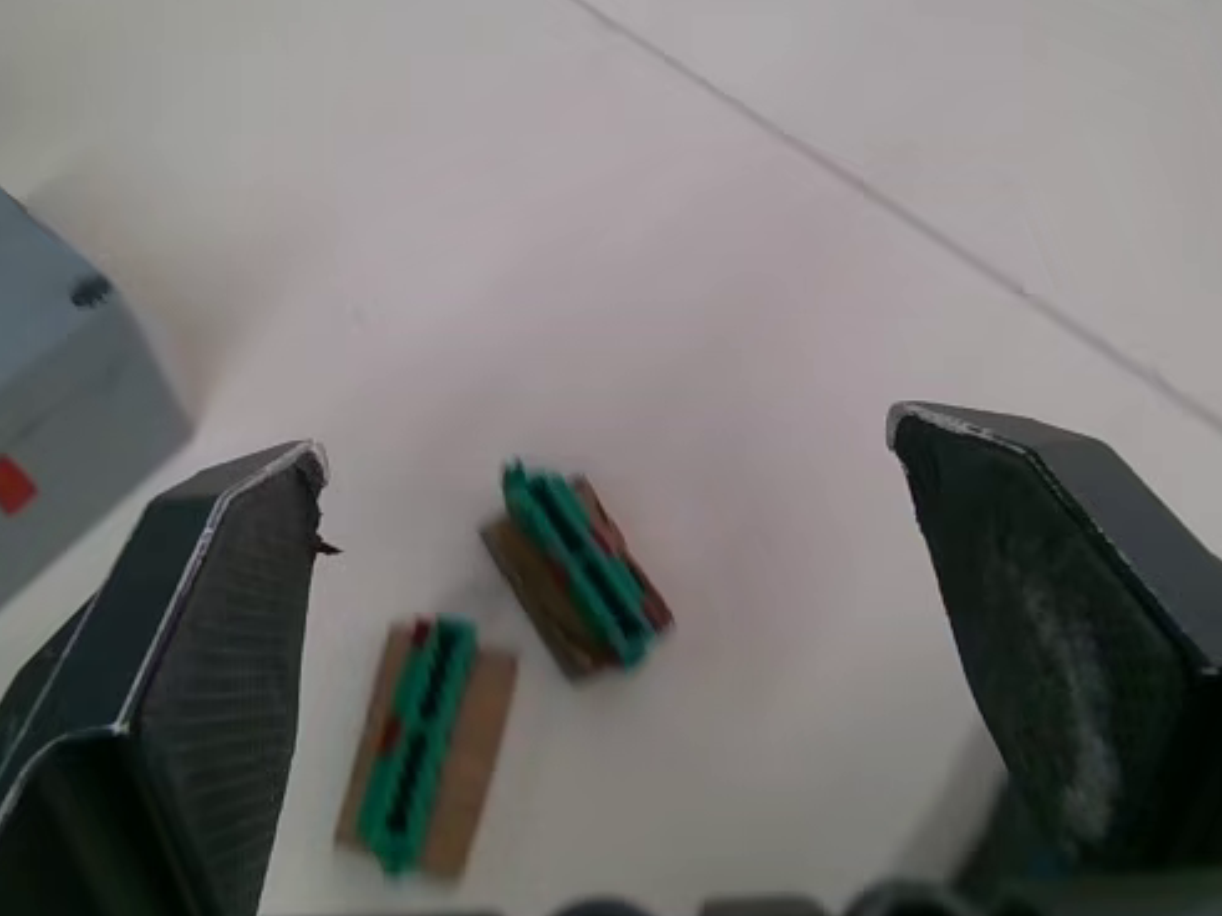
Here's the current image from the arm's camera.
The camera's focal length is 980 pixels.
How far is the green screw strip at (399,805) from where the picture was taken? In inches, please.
6.8 in.
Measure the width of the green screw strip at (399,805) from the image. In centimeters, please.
1.1 cm.
